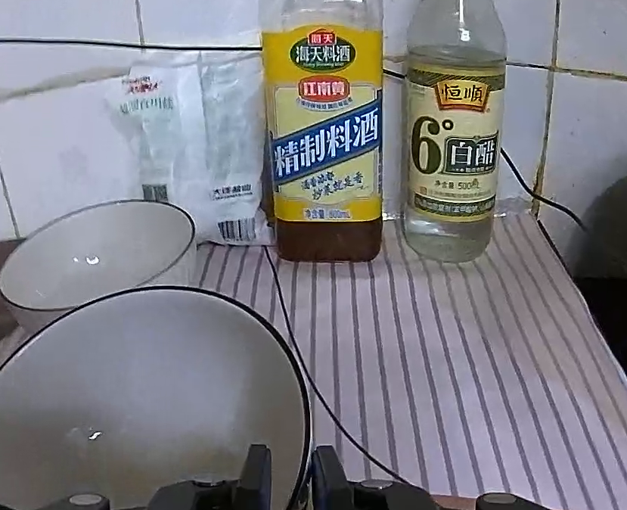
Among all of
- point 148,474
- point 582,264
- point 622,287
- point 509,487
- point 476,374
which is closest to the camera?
point 148,474

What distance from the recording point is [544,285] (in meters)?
0.369

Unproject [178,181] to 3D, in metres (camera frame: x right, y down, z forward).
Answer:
(-0.094, -0.053, 0.389)

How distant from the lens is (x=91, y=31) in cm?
38.3

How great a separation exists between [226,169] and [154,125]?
0.199 ft

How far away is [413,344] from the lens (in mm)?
319

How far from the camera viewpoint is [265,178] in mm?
409

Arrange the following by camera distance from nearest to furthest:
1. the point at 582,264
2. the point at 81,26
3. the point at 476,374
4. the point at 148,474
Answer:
the point at 148,474, the point at 476,374, the point at 81,26, the point at 582,264

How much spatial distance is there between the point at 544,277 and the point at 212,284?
23.2 cm

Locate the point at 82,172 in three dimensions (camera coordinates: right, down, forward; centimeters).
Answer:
(-19.1, -7.3, 44.3)

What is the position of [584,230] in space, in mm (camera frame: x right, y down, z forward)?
(235, -27, 454)

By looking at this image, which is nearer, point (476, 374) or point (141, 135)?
point (476, 374)

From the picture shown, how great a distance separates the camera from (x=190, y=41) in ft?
1.280

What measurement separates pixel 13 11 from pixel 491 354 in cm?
42.3

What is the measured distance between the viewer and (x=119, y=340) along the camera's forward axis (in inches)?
7.17

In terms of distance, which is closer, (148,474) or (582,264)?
(148,474)

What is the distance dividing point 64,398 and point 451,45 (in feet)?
0.962

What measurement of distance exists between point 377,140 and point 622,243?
0.863ft

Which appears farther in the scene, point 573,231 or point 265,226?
point 573,231

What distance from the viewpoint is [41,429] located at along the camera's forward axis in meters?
0.169

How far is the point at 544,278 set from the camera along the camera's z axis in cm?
37.6

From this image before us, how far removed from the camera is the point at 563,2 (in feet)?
1.192

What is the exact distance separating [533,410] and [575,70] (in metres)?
0.269
